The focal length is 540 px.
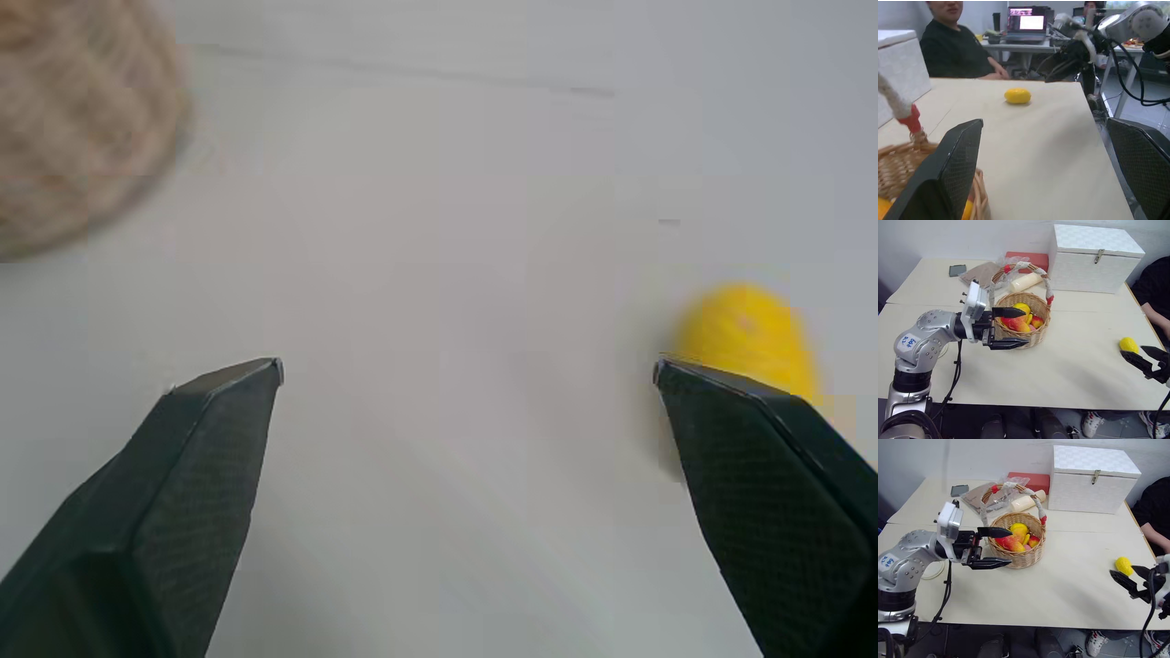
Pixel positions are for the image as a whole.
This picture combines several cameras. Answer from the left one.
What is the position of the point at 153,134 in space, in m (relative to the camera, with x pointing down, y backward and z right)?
(-0.108, -0.302, -0.156)

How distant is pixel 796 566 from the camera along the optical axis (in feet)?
0.210

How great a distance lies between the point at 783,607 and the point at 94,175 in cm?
33.3

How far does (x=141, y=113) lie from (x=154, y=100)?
0.036ft

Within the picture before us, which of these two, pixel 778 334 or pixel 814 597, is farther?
pixel 778 334

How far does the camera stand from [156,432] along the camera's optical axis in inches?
2.59

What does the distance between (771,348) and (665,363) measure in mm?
130

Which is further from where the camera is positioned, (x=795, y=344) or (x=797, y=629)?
(x=795, y=344)

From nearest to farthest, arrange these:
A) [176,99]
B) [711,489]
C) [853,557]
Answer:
[853,557] < [711,489] < [176,99]

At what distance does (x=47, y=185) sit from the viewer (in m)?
0.276

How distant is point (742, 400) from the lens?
0.075 m

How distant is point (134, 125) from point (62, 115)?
35 millimetres

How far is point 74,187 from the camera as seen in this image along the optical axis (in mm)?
283

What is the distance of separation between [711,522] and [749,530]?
10 millimetres

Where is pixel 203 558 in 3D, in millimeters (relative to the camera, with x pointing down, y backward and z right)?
(29, -67, -28)

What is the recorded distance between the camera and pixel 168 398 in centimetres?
7.3

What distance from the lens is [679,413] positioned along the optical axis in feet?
0.312

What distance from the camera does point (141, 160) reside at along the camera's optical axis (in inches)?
11.80

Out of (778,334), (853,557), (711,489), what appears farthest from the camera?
(778,334)

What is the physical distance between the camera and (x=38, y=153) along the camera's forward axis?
264mm

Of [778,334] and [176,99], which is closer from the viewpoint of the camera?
[778,334]

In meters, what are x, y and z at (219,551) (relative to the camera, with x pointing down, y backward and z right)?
(0.030, -0.072, -0.028)

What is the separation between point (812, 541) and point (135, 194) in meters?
0.337
